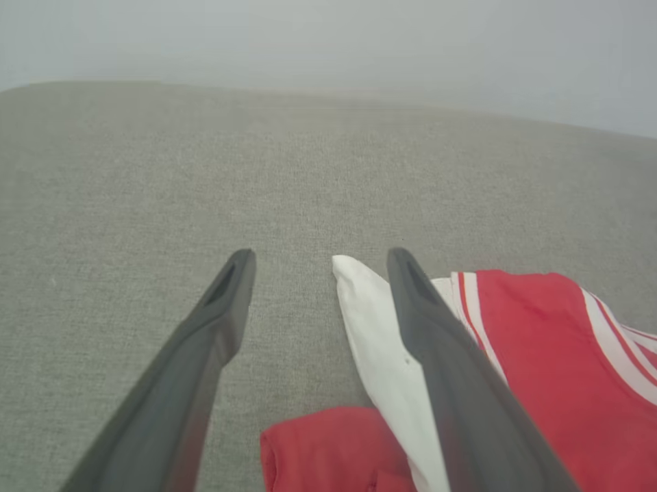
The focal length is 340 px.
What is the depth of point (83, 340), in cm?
19.4
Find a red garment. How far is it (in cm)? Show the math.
Location: (331, 449)
Edge pixels: (261, 449), (401, 449)
Apparent span = 401 - 261 = 140 px
True span: about 7.3 cm
Distance from the camera = focal length * true span / apparent span = 340 * 7.3 / 140 = 17.7 cm
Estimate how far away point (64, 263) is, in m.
0.221
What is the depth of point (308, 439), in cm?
17.1
